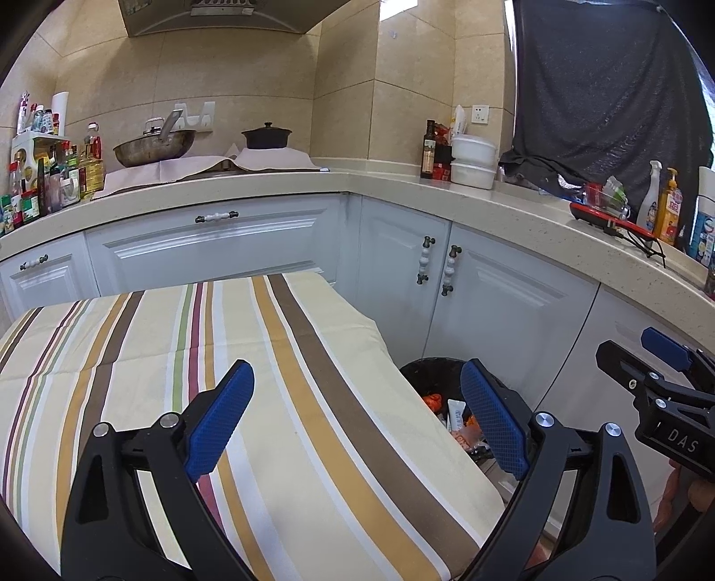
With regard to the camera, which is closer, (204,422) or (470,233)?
(204,422)

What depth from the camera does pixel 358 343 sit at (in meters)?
0.35

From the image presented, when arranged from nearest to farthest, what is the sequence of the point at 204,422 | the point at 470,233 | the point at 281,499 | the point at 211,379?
the point at 204,422
the point at 281,499
the point at 211,379
the point at 470,233

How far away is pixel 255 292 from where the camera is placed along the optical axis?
451 millimetres

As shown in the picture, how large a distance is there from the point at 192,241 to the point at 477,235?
690mm

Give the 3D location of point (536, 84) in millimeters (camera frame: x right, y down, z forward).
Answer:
(739, -849, 720)

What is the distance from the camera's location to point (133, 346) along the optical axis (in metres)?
0.28

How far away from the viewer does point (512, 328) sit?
491 mm

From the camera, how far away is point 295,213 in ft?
2.55

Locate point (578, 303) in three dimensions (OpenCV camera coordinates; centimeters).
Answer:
(37.9, 2.6, 36.5)

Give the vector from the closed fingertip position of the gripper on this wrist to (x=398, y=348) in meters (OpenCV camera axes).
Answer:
(0.121, 0.145, 0.686)

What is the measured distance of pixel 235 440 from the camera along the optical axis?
0.20 metres

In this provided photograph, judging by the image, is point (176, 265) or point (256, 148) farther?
point (256, 148)

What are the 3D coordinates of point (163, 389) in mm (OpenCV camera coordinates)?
(-214, 111, 232)

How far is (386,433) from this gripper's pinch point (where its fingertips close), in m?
0.14

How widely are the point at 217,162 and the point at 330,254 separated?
0.47 metres

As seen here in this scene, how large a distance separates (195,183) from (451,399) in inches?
31.43

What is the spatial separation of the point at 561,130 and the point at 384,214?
0.82 m

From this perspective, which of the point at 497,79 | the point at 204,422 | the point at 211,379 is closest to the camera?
the point at 204,422

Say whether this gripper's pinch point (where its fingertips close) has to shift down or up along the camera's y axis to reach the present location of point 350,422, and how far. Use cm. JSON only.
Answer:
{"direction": "down", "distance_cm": 9.1}

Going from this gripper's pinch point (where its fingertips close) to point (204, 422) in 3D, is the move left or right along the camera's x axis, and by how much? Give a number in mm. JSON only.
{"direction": "left", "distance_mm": 48}

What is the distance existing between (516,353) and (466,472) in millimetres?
381

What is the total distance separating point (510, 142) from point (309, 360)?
1.16 metres

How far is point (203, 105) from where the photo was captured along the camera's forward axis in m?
0.80

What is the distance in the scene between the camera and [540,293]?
429 mm

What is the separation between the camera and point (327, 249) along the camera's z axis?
0.90m

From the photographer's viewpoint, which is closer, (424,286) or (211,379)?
(211,379)
